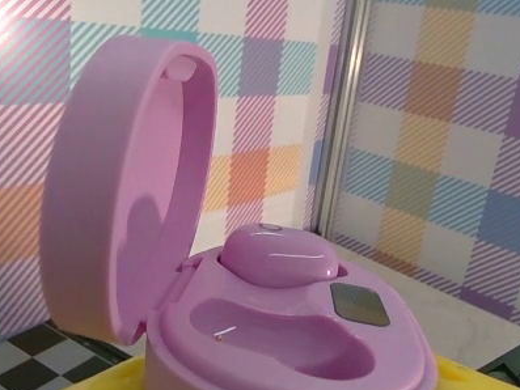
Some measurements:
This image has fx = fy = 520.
Physically, the seated earbud seen at (277,254) is about 21 mm in length.
Taking depth into account, the pink case seen at (283,385) and the seated earbud seen at (277,254) are 34 mm apart.
Between the pink case seen at (283,385) and the seated earbud seen at (277,254), the object deeper in the scene is the seated earbud.
